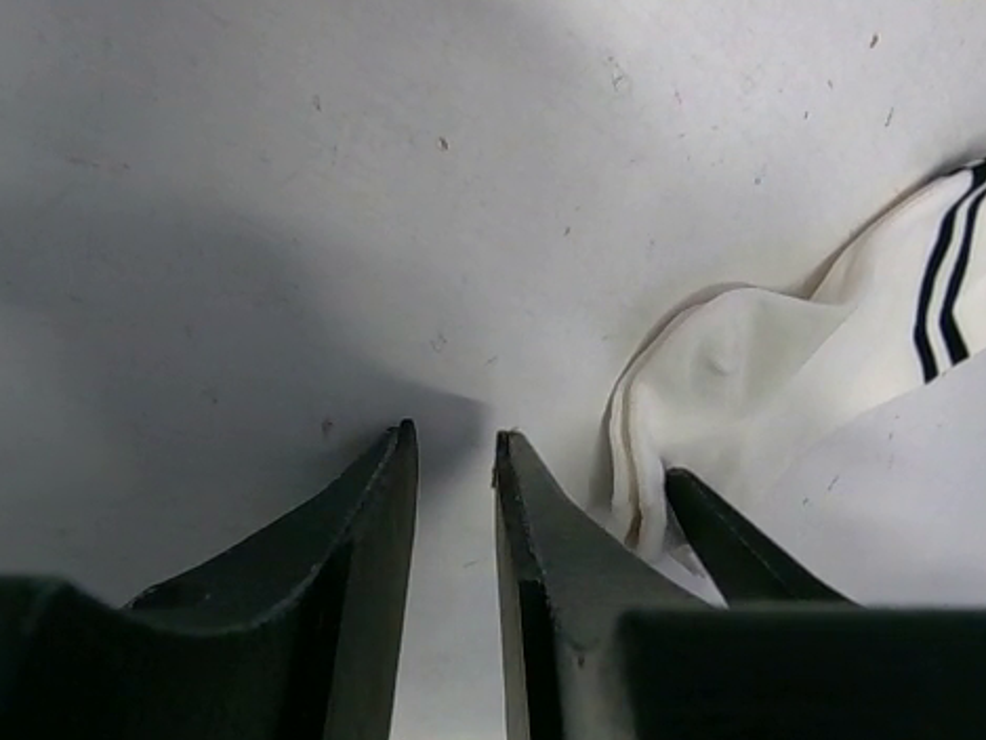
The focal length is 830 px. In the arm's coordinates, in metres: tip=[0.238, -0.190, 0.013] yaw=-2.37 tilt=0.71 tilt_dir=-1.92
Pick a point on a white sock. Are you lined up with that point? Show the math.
White sock: pixel (755, 373)
Where the gripper would land if it went straight down: (428, 424)
Gap right in the picture ~ 0.090 m
Gap up in the picture ~ -0.021 m (as if seen from straight overhead; perspective puts the point's pixel above the landing spot)
Picture right, in the arm's axes = (cos(yaw), sin(yaw)) = (cos(-2.37), sin(-2.37)) = (-0.717, -0.697)
Picture up, in the arm's axes = (-sin(yaw), cos(yaw)) = (0.697, -0.717)
Move = gap right * picture right + gap up * picture up = 0.090 * (-0.717, -0.697) + (-0.021) * (0.697, -0.717) = (-0.079, -0.048) m
Goal = tip + move = (0.238, -0.190) + (-0.079, -0.048) = (0.159, -0.238) m
Length of the move = sqrt((-0.079)**2 + (-0.048)**2) = 0.092 m
Lined up (within 0.02 m)? 0.092 >= 0.02, so no
